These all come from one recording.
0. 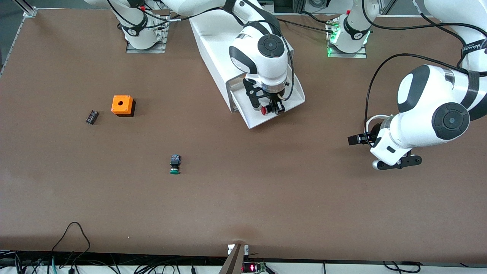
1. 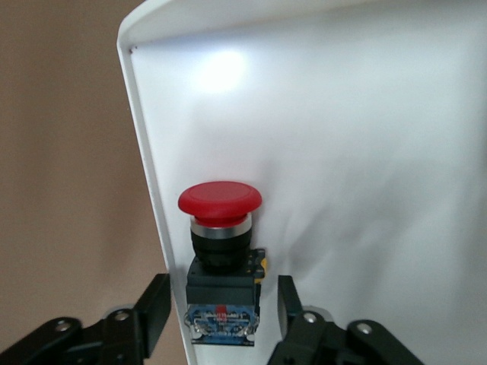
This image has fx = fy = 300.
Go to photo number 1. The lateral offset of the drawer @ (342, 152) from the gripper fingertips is 5.9 centimeters right.
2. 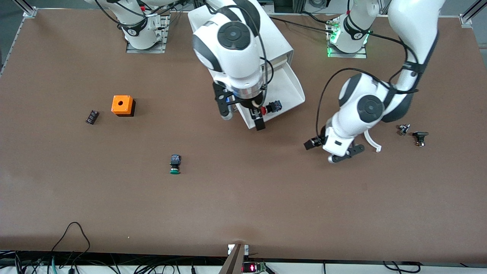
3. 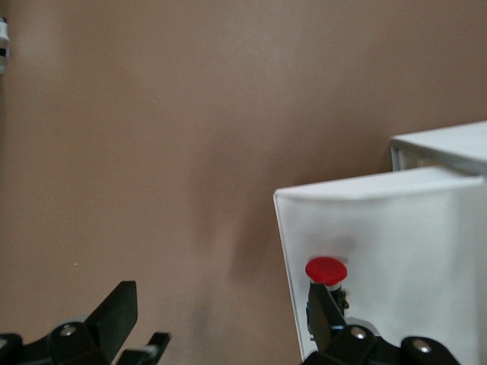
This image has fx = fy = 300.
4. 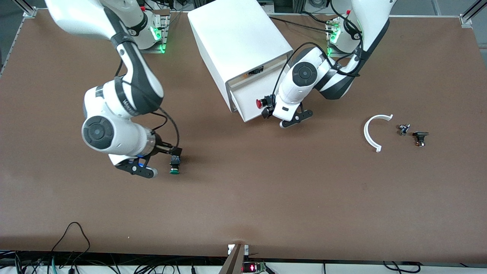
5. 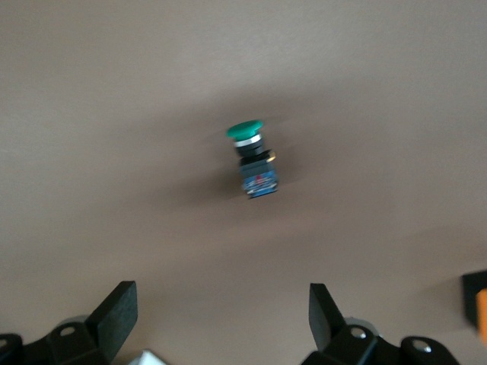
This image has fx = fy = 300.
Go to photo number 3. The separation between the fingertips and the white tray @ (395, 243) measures 16.7 centimeters.
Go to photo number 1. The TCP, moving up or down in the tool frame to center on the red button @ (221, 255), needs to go 2.7 centimeters up.
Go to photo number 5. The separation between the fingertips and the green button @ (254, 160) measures 17.0 centimeters.
